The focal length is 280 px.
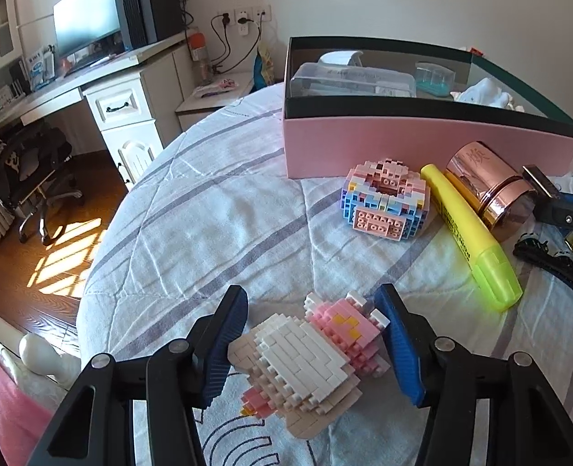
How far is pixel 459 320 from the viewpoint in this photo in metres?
0.11

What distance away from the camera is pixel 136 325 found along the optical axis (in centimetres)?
12.3

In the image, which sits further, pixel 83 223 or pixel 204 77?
pixel 83 223

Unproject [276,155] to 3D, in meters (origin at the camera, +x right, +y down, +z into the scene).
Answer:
(-0.008, -0.059, 0.209)

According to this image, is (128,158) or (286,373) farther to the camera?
(128,158)

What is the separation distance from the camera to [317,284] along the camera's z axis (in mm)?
134

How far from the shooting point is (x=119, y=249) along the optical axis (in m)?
0.16

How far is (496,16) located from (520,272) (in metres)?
1.56

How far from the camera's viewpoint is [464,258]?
0.438 feet

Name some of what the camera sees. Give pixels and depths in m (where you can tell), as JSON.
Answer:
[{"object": "rose-gold tin", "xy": [488, 187], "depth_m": 0.126}, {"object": "black hair clip", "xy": [565, 274]}, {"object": "pink box", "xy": [406, 146], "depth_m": 0.170}, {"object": "pastel brick donut", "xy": [385, 201], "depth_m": 0.139}, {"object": "chair", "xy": [5, 156]}, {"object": "yellow highlighter", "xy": [474, 238], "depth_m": 0.122}]

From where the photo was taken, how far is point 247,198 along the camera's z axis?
0.581ft

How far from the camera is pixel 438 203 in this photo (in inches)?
6.01

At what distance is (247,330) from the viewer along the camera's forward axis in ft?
0.39

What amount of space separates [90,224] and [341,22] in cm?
162.5

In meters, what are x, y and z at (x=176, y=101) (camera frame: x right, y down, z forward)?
(-0.468, -0.536, 1.015)

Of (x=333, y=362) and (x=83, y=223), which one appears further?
(x=83, y=223)

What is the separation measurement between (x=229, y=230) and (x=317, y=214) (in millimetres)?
53

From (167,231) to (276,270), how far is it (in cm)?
7.5
